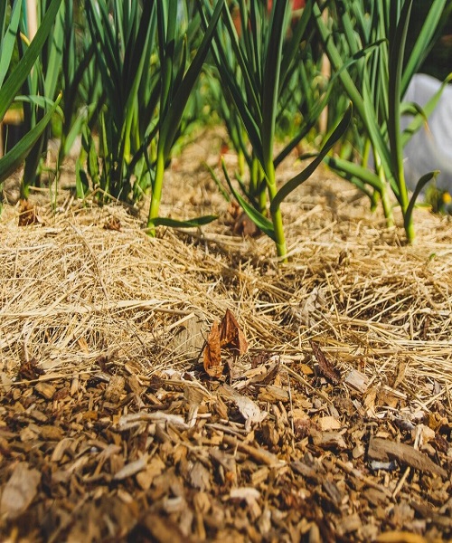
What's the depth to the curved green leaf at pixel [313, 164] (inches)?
About 30.7 inches
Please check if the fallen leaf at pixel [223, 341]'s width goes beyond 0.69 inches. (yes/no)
Yes
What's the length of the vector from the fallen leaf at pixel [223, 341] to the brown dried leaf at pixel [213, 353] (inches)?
About 1.0 inches
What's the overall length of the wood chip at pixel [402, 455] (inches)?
About 2.5 inches
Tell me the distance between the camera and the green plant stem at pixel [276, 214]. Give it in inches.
About 33.2 inches
